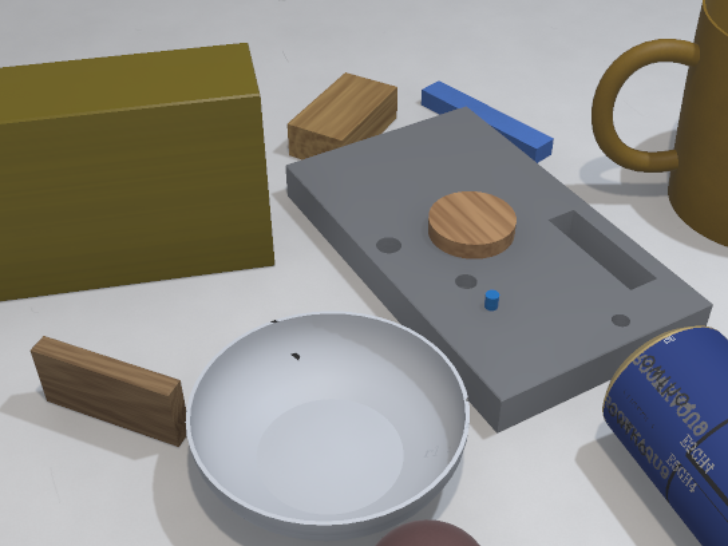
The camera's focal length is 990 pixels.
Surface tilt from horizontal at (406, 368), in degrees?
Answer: 50
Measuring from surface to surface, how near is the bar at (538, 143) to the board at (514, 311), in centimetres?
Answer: 0.6
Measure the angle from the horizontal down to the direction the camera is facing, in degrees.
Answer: 41
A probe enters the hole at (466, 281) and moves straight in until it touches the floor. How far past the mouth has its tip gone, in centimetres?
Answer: 0.7
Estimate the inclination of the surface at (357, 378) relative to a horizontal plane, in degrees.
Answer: 32
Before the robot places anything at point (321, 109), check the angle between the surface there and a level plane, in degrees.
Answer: 0
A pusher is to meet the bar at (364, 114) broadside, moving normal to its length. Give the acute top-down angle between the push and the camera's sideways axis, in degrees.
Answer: 30
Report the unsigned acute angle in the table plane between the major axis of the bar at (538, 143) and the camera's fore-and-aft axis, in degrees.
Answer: 43
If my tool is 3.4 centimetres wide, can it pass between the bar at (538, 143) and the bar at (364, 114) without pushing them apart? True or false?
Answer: false
